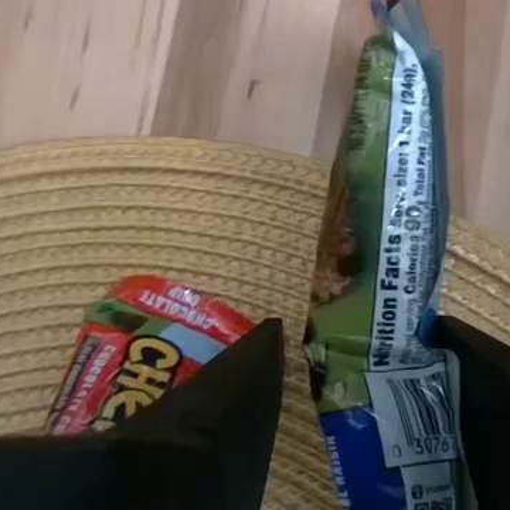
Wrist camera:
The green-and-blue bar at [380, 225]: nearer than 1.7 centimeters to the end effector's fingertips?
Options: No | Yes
No
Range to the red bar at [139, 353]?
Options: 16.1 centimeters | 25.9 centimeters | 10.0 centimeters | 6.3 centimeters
10.0 centimeters
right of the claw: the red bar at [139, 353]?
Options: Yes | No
No
